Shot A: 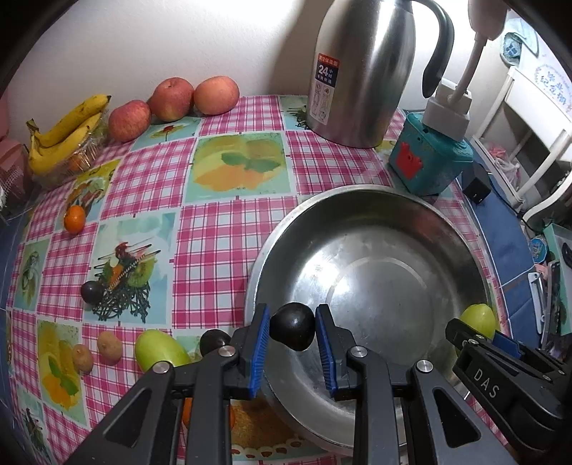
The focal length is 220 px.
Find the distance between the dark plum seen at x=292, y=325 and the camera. 11.1 cm
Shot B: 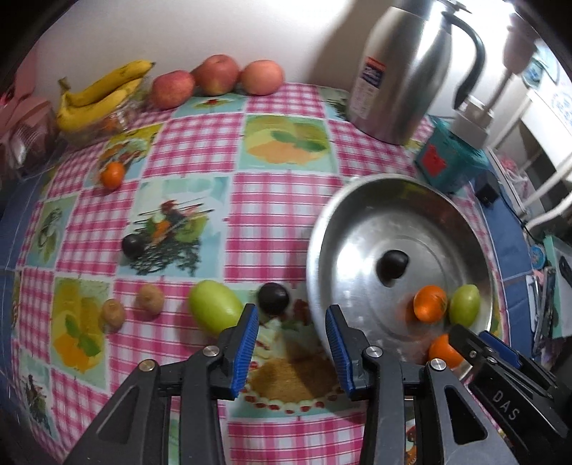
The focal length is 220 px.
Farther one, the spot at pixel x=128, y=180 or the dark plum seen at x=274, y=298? the spot at pixel x=128, y=180
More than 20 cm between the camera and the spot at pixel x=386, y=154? yes
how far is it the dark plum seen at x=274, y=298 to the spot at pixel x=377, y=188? 15.3 cm
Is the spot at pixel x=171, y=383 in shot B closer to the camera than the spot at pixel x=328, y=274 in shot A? yes
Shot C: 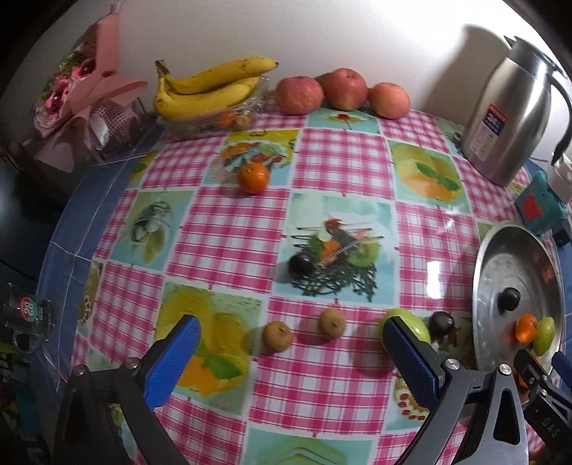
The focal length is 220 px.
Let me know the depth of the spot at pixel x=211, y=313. 20.0 cm
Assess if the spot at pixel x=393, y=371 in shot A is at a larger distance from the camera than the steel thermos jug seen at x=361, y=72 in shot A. no
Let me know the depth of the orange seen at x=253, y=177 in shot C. 22.9 cm
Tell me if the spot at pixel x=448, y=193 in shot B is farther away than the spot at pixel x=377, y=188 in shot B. yes
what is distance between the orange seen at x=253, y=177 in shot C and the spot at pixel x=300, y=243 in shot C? 8.9 cm
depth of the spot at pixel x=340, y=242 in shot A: 20.1 cm
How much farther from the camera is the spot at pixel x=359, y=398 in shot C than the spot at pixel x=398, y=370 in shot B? 9.3 cm
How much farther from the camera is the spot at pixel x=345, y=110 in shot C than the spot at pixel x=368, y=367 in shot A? 24.7 cm
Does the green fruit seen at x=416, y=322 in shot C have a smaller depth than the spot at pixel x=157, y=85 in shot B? yes
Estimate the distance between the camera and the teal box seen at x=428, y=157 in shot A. 18.6 cm
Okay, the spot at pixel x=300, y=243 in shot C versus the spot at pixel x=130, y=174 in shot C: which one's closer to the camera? the spot at pixel x=300, y=243 in shot C
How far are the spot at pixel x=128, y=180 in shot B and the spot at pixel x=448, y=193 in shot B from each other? 45.5 cm
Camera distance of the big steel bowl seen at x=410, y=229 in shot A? 20.3 cm
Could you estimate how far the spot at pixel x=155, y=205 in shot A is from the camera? 20.8 cm
